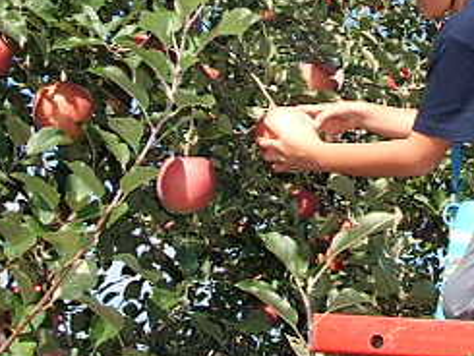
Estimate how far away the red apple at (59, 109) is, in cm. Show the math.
Edges: (32, 109), (94, 109)
Actual span ≈ 12.0 cm
Span in pixels = 94 - 32 = 62 px
Focal length ≈ 1360 px
Distance from the camera = focal length * actual span / span in pixels = 1360 * 12.0 / 62 = 263.2 cm
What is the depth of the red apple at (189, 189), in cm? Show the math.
Edges: (156, 185), (215, 185)
Actual span ≈ 11.6 cm
Span in pixels = 215 - 156 = 59 px
Distance from the camera = focal length * actual span / span in pixels = 1360 * 11.6 / 59 = 267.4 cm
